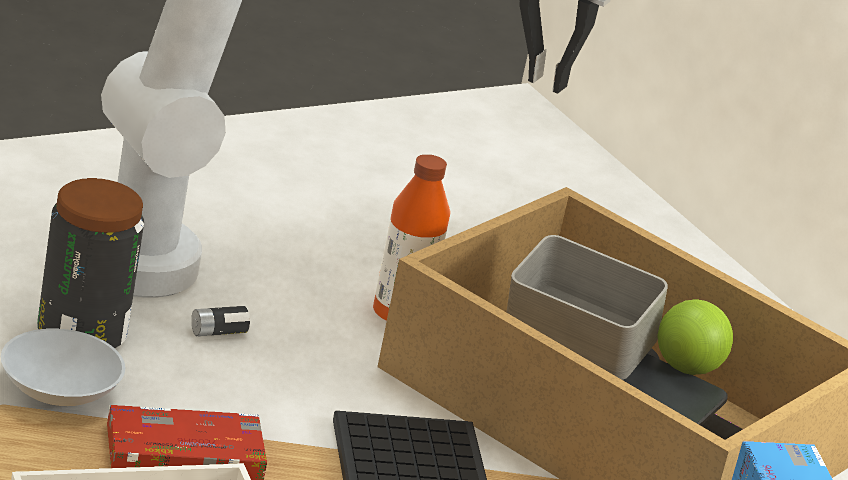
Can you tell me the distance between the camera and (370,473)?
7.993 ft

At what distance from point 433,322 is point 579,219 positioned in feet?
0.82

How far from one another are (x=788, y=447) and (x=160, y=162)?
2.204 feet

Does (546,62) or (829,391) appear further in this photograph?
(546,62)

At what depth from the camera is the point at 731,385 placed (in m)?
2.67

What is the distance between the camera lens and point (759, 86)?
2870mm

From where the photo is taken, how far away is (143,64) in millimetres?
2611

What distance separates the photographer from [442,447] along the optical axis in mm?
2491

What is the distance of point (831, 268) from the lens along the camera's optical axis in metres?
2.81

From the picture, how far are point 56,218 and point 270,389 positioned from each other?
0.25 m

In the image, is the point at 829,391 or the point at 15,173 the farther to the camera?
the point at 15,173

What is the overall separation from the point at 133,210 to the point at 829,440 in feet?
2.21

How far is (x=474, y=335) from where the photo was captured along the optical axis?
253.1cm

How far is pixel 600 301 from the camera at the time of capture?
263.9 centimetres

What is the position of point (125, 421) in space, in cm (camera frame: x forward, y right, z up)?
(242.3, -26.2, -15.9)

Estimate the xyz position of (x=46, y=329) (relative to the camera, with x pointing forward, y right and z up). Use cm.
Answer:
(251.7, -34.4, -8.2)

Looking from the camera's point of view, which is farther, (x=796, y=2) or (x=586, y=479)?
(x=796, y=2)
